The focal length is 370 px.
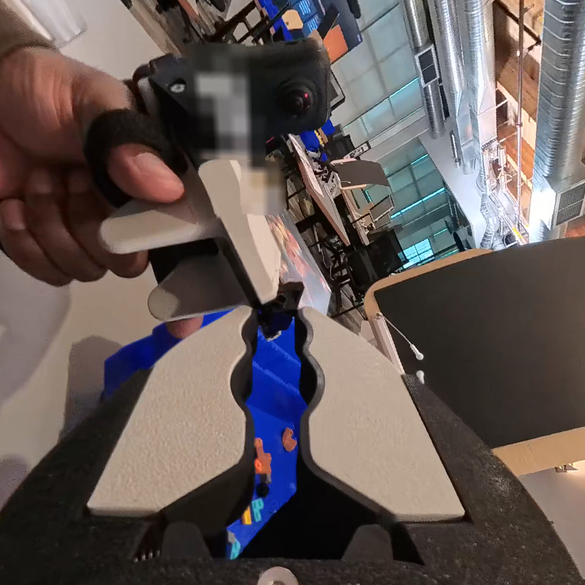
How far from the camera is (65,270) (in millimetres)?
176

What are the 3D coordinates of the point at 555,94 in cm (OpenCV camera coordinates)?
(211.7, -157.2, 329.9)

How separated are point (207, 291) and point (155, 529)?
126 mm

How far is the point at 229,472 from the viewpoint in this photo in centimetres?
6.6

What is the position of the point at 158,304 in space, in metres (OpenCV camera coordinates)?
(-0.065, 0.007, 0.174)

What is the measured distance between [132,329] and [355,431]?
0.299 m

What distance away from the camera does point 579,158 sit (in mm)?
3812

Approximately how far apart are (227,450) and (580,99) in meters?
4.200

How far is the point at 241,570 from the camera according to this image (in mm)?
47

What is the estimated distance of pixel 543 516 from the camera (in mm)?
63

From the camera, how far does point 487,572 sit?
5.3cm

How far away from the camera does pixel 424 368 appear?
1.798ft

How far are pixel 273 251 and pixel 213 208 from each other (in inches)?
1.02

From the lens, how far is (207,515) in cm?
6.4

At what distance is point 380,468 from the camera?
0.225 feet

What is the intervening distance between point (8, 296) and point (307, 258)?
0.517m

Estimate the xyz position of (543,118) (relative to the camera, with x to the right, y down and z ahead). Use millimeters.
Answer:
(2253, -1543, 3647)
